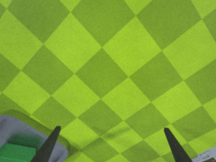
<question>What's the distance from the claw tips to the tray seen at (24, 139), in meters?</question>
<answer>around 0.120 m</answer>
